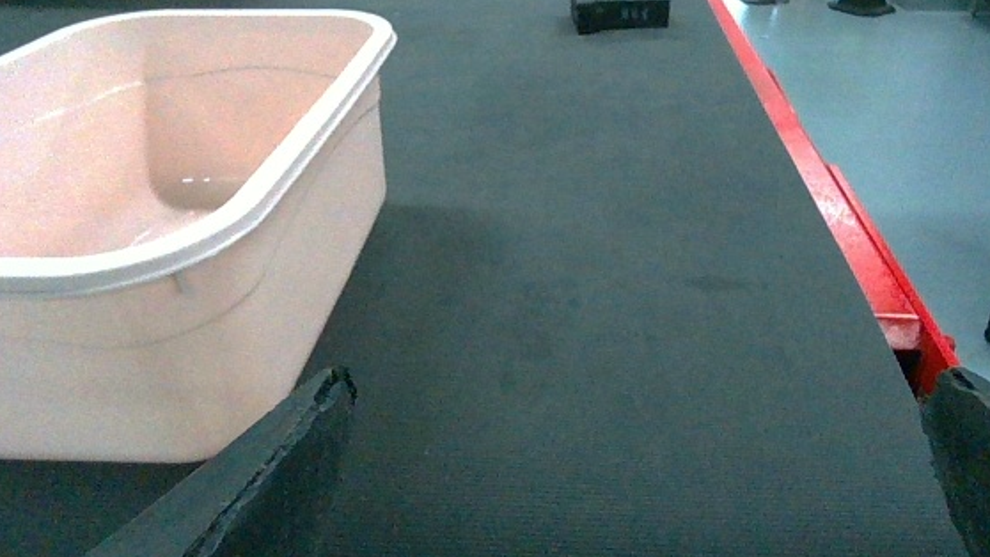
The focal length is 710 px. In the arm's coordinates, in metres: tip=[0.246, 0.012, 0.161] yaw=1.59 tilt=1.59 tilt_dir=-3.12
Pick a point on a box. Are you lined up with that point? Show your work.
Box: pixel (187, 231)
Going straight down, the gripper lands: below the image
Offset right in the image: about -0.154 m
Offset up in the image: about 0.152 m
Image right, in the arm's axes = (cos(yaw), sin(yaw)) = (cos(1.59), sin(1.59)) = (-0.019, 1.000)
Image up, in the arm's axes = (-sin(yaw), cos(yaw)) = (-1.000, -0.019)
Move = offset right * image right + offset up * image up = -0.154 * (-0.019, 1.000) + 0.152 * (-1.000, -0.019) = (-0.149, -0.157) m
Target = tip + move = (0.246, 0.012) + (-0.149, -0.157) = (0.097, -0.145) m
Distance to move = sqrt((-0.149)^2 + (-0.157)^2) = 0.216 m
Lined up (within 0.02 m)? 0.216 >= 0.02, so no
